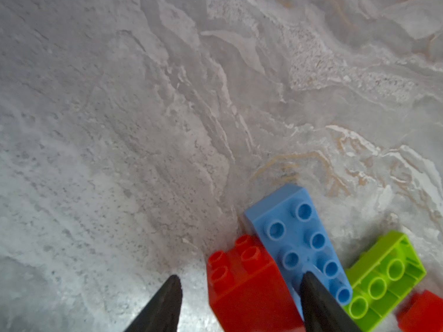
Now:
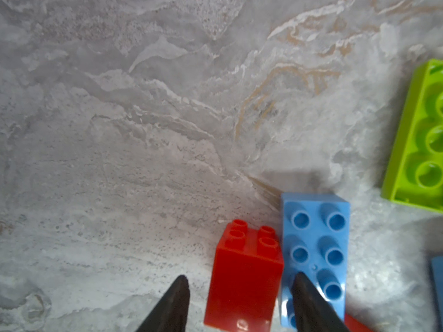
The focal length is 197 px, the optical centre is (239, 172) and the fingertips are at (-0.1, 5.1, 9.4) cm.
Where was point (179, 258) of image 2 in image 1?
[111, 249]
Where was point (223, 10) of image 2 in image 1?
[312, 75]
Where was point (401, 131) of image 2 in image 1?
[361, 264]
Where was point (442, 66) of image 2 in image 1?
[405, 243]
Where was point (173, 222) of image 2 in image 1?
[133, 207]
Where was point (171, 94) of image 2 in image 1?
[225, 92]
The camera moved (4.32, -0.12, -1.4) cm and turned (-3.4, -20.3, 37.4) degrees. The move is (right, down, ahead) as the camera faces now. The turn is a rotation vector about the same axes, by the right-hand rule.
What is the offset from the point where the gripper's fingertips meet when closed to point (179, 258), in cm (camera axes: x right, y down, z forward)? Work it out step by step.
In image 1: (111, 249)
Lens distortion: small
With the camera's turn undone = (111, 249) rotated by (3.4, 20.3, -37.4) degrees = (250, 263)
Disparity in x = 250 − 179 = 71 px
Pixels from centre = 250 − 239 = 11 px
Depth = (focal length × move right − pixels from centre × move ahead) ÷ disparity = (197 × 4.32 − 11 × (-1.4)) ÷ 71 = (851.04 − (-15.4)) ÷ 71 = 866.44 ÷ 71 = 12.2 cm
Right of the camera ≈ -3.7 cm
Down from the camera ≈ 4.9 cm
Offset = (right, down, depth) − fingertips = (-3.7, 4.9, 12.2) − (-0.1, 5.1, 9.4) = (-3.6, -0.2, 2.8) cm
Between the fingers? no
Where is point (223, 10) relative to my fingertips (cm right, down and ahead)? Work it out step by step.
In image 1: (312, 75)
Lens distortion: small
With the camera's turn undone = (312, 75) rotated by (3.4, 20.3, -37.4) degrees = (305, -9)
Disparity in x = 305 − 223 = 82 px
Pixels from centre = 305 − 239 = 66 px
Depth = (focal length × move right − pixels from centre × move ahead) ÷ disparity = (197 × 4.32 − 66 × (-1.4)) ÷ 82 = (851.04 − (-92.4)) ÷ 82 = 943.44 ÷ 82 = 11.5 cm
Right of the camera ≈ -0.9 cm
Down from the camera ≈ -8.9 cm
Offset = (right, down, depth) − fingertips = (-0.9, -8.9, 11.5) − (-0.1, 5.1, 9.4) = (-0.8, -14.0, 2.1) cm
Between the fingers? no
